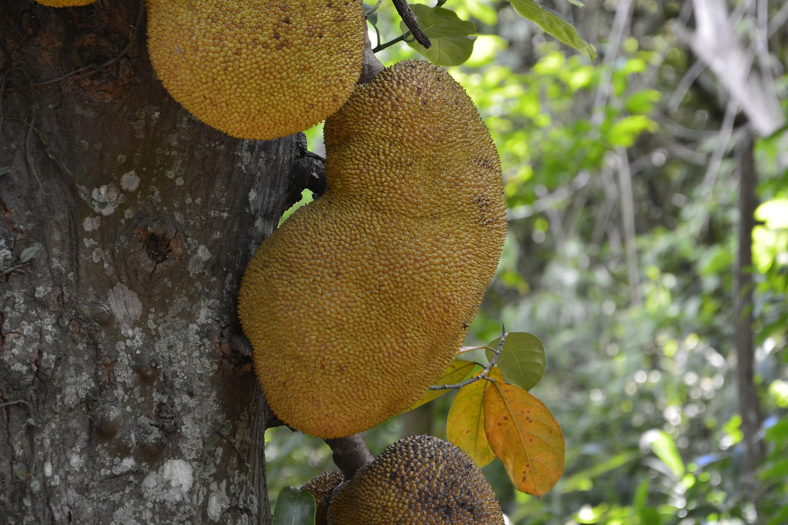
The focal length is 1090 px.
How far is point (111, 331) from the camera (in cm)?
101.6
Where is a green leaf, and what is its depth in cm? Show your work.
Location: (443, 36)
Edge pixels: (410, 8), (470, 56)
Size in the image = √((470 − 410)² + (56 − 8)²) = 77 px
True size ≈ 8.5 cm
Depth = focal length × true size ÷ size in the image = 1090 × 8.5 ÷ 77 = 120.3 cm
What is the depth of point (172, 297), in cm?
105.0
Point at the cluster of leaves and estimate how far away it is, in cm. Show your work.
Location: (505, 413)
Edge pixels: (475, 347), (542, 495)
Size in the image = √((542 − 475)² + (495 − 347)²) = 162 px
True size ≈ 18.8 cm
Depth = focal length × true size ÷ size in the image = 1090 × 18.8 ÷ 162 = 126.5 cm
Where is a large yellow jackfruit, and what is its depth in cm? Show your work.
Location: (377, 255)
Edge pixels: (305, 432), (450, 76)
Size in the image = √((450 − 305)² + (432 − 76)²) = 384 px
True size ≈ 37.8 cm
Depth = focal length × true size ÷ size in the image = 1090 × 37.8 ÷ 384 = 107.3 cm
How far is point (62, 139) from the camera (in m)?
1.018
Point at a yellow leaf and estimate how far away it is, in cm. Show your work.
Location: (523, 437)
Edge pixels: (497, 381), (548, 490)
Size in the image = √((548 − 497)² + (490 − 381)²) = 120 px
True size ≈ 13.8 cm
Depth = focal length × true size ÷ size in the image = 1090 × 13.8 ÷ 120 = 125.3 cm
